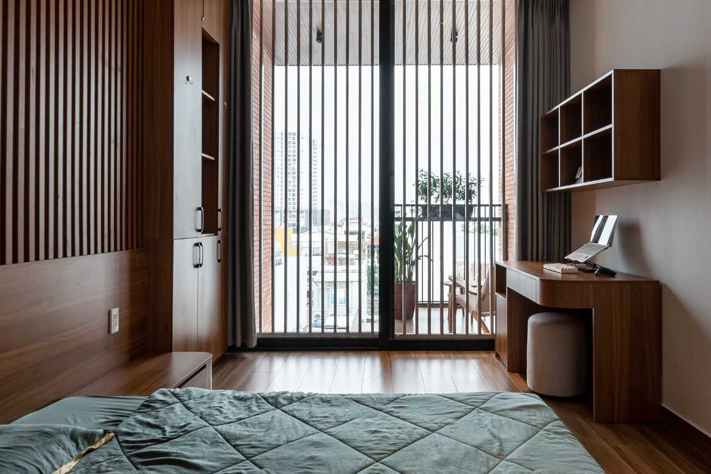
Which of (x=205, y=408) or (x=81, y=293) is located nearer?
(x=205, y=408)

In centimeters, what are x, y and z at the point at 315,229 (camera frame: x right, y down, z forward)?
(-33, -8, 465)

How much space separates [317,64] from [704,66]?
9.66ft

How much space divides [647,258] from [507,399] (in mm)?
1808

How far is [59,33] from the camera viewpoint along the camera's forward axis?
2.28 m

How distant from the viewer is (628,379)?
9.76ft

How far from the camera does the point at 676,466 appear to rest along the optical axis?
2.46 m

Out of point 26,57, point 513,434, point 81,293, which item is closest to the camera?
point 513,434

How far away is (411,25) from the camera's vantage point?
4.48 m

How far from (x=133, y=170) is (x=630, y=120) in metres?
2.68

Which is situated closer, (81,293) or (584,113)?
(81,293)

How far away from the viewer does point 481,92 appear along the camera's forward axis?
454 centimetres

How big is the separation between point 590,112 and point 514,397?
2.27m

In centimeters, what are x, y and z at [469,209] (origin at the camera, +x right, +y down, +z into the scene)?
(96, -24, 459)

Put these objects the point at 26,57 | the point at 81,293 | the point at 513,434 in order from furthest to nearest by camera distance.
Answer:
the point at 81,293
the point at 26,57
the point at 513,434

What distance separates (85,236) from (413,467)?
1.86m

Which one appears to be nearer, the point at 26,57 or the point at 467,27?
the point at 26,57

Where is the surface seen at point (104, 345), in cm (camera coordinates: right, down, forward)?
(-118, 50, 271)

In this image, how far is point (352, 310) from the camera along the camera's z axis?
4679mm

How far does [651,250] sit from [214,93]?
10.2 feet

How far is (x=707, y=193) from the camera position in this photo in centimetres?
248

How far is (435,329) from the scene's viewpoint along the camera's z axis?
4625mm

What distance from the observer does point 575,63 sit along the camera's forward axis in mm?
4235
